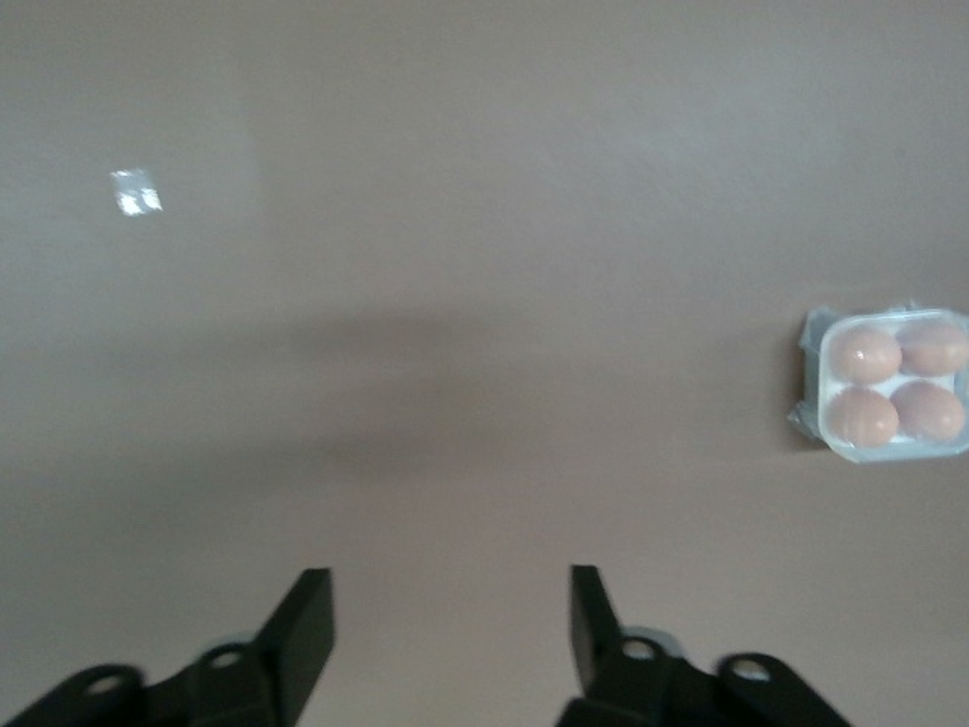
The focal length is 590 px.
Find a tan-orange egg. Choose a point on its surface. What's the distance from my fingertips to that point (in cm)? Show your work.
Where the fingertips would meet: pixel (452, 592), depth ≈ 16.4 cm
Tan-orange egg: pixel (863, 355), depth ≈ 39.4 cm
Forward = object depth - fingertip depth = 39.4 - 16.4 = 23.0 cm
Right of the fingertips ≈ 26.4 cm
Down from the fingertips ≈ -7.2 cm
Total distance = √(forward² + right² + down²) = √(23.0² + 26.4² + (-7.2)²) = 35.7 cm
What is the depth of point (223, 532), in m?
0.474
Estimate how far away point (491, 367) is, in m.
0.445
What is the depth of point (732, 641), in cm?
50.0
